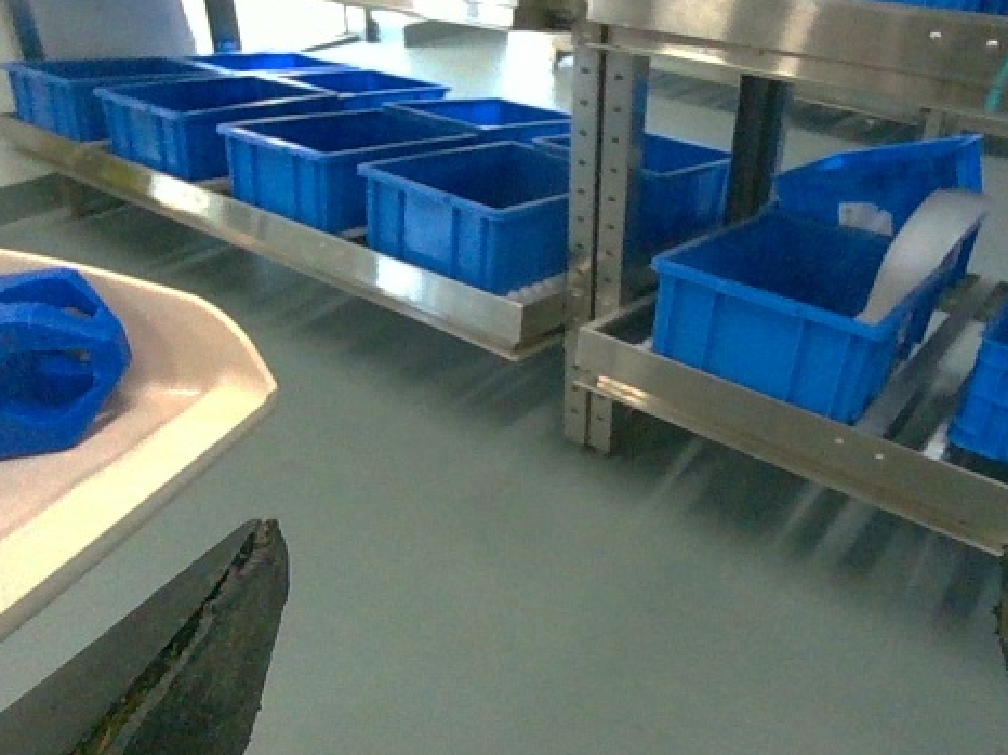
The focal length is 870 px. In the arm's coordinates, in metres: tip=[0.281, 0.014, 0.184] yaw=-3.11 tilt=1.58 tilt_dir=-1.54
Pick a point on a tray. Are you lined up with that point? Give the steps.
Tray: pixel (44, 533)
Where the gripper would land if it went straight down: below the image
Gap right in the image ≈ -0.150 m
Gap up in the image ≈ 0.100 m
Image right, in the arm's axes = (cos(yaw), sin(yaw)) = (cos(-3.11), sin(-3.11)) = (-1.000, -0.032)
Image up, in the arm's axes = (-sin(yaw), cos(yaw)) = (0.032, -1.000)
Move = gap right × image right + gap up × image up = -0.150 × (-1.000, -0.032) + 0.100 × (0.032, -1.000) = (0.153, -0.095) m
New position = tip + move = (0.281, 0.014) + (0.153, -0.095) = (0.434, -0.081) m
Length of the move = √(0.153² + (-0.095)²) = 0.180 m
Lined up (within 0.02 m)? 0.180 ≥ 0.02, so no
